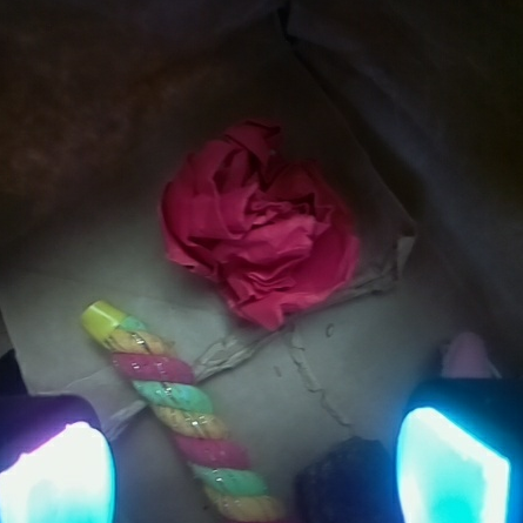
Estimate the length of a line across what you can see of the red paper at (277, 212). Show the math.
Actual size ≈ 5.1 cm
Endpoints: (191, 270), (324, 182)
Apparent size = √((324 - 191)² + (270 - 182)²) = 159 px
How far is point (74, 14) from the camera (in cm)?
11.3
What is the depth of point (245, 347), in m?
0.144
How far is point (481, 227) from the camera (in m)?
0.127
